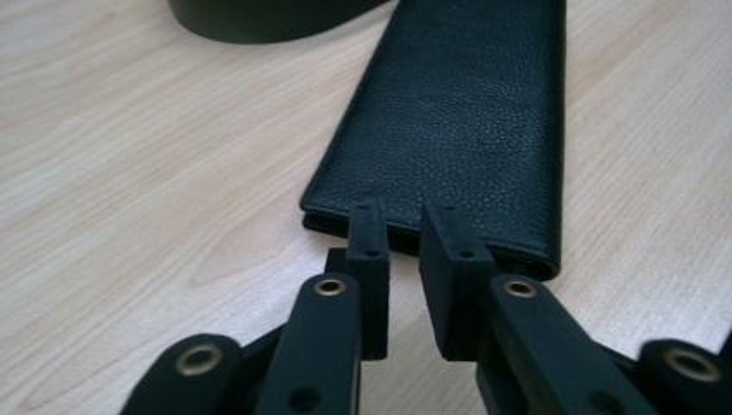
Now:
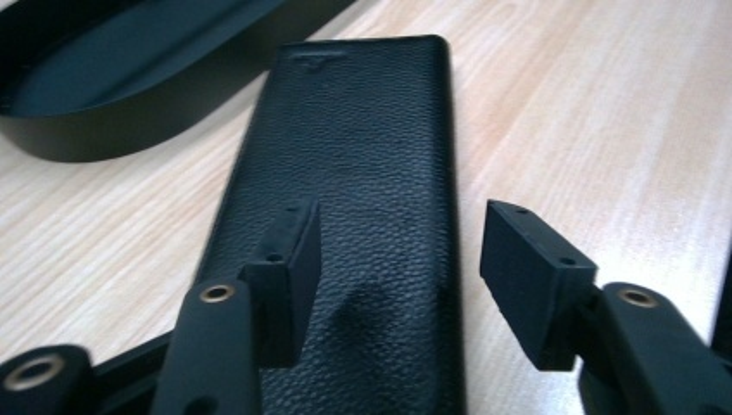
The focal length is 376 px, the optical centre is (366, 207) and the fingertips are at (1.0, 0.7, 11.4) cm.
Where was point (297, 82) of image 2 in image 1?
[431, 2]
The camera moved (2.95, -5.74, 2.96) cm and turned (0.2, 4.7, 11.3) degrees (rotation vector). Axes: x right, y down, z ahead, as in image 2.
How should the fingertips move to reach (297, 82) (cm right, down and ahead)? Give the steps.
Match in image 1: (431, 2)
Lens distortion: small
With the camera's turn undone = (431, 2) rotated by (-0.2, -4.7, -11.3) degrees = (359, -1)
Parallax in y = -1 - 82 = -83 px
Pixels from centre = -1 - 207 = -208 px
Depth = (focal length * move down - pixels from centre * move ahead) / parallax = (376 * (-5.74) - (-208) * 2.96) / (-83) = (-2158.24 - (-615.68)) / (-83) = -1542.56 / (-83) = 18.6 cm
Right of the camera = (x - centre x) * depth / focal length = (297 - 366) * 18.6 / 376 = -3.4 cm
Down from the camera = (y - centre y) * depth / focal length = (82 - 207) * 18.6 / 376 = -6.2 cm
Offset = (right, down, depth) - fingertips = (-3.4, -6.2, 18.6) - (1.0, 0.7, 11.4) = (-4.4, -6.9, 7.2) cm
Between the fingers? no
